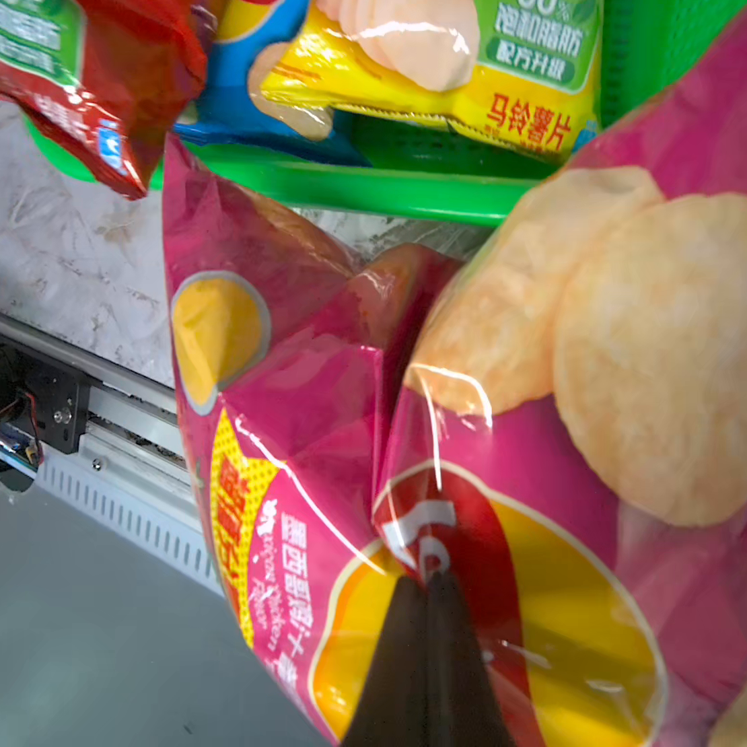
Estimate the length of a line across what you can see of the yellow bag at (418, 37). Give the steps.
Physical size ≈ 12.9 cm
Edges: (300, 30), (598, 50)
Size in pixels = sqrt((598 - 300)^2 + (50 - 30)^2) = 299 px
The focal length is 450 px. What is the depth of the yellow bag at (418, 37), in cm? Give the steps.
Distance = focal length * physical size / size in pixels = 450 * 12.9 / 299 = 19.4 cm
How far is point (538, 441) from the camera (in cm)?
7.9
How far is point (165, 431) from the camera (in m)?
0.37
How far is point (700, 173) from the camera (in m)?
0.08
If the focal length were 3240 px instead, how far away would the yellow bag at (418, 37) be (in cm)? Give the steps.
Distance = focal length * physical size / size in pixels = 3240 * 12.9 / 299 = 139.8 cm
